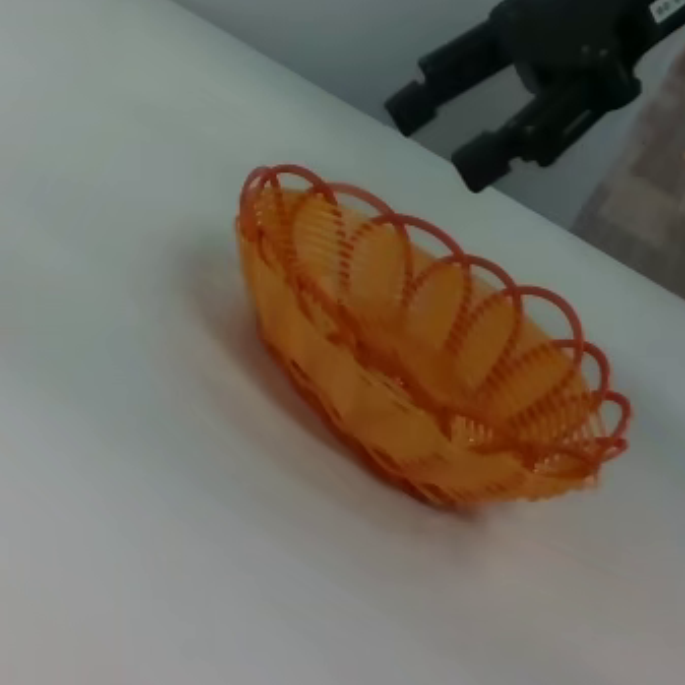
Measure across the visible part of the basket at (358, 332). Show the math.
Actual span ≈ 14.5 cm
Opposite edges: (240, 257), (603, 463)
Span in pixels = sqrt((603 - 240)^2 + (463 - 257)^2) = 417 px
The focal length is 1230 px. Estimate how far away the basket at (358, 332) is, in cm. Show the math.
Depth = focal length * actual span / span in pixels = 1230 * 14.5 / 417 = 42.8 cm
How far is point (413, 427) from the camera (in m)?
0.401
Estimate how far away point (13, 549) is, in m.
0.317
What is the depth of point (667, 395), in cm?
62.9
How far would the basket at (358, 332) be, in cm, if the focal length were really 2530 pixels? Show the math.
Depth = focal length * actual span / span in pixels = 2530 * 14.5 / 417 = 88.0 cm
